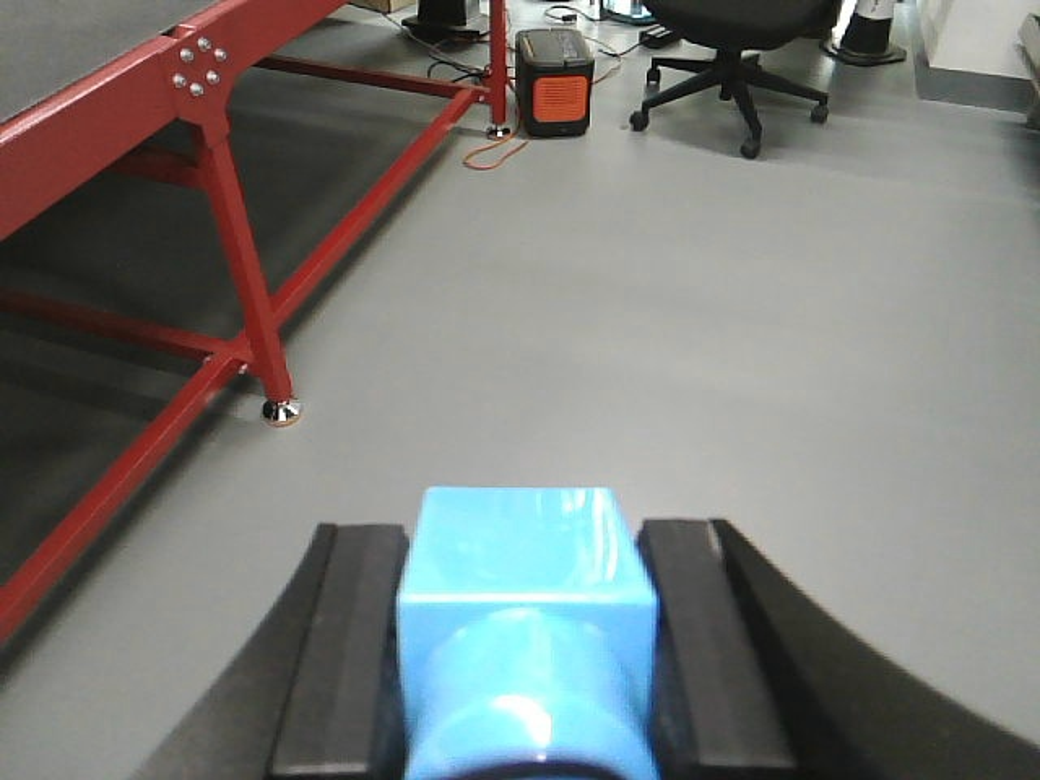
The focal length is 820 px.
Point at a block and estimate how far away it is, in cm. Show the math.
Pixel: (524, 618)
Endpoints: (397, 633), (657, 633)
Size in pixels = 657 - 397 = 260 px
Real size ≈ 3.1 cm
Distance = focal length · real size / size in pixels = 820 · 3.1 / 260 = 9.8 cm
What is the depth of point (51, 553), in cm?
123.5
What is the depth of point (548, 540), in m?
0.106
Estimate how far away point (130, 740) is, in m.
1.198
